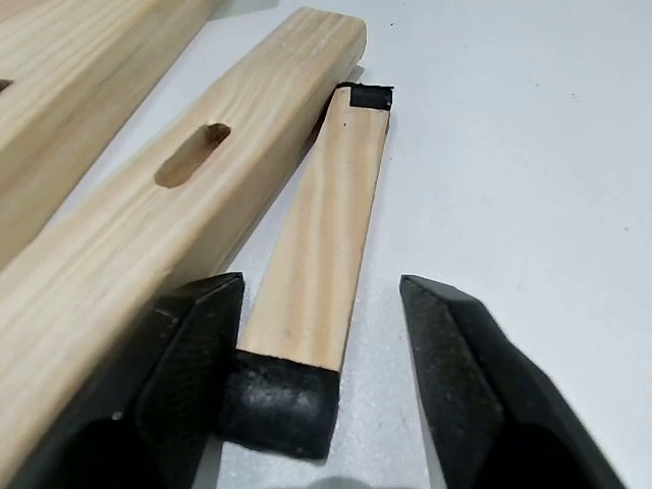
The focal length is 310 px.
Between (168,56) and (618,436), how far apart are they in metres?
0.240

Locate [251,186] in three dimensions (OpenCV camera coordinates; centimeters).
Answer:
(-2.5, -2.5, 10.4)

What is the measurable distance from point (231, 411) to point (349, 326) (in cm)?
4.1

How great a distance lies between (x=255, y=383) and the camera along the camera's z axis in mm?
77

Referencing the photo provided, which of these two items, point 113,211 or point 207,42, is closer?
point 113,211

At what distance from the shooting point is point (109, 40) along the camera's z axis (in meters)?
0.133

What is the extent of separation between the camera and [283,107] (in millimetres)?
116

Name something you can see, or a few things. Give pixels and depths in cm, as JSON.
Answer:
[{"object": "short crossbar", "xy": [320, 246], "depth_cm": 9.6}]

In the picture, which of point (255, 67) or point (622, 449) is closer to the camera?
point (622, 449)

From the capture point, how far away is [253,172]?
103 mm

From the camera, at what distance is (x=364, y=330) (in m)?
0.098

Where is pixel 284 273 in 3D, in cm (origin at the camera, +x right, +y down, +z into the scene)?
(-1.2, 0.4, 9.1)

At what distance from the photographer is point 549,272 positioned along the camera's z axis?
10.8 cm

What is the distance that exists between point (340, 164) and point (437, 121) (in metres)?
0.061

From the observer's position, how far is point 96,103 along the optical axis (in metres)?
0.129

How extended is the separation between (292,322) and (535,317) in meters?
0.079

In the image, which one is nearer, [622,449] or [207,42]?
[622,449]

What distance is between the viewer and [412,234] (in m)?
0.114
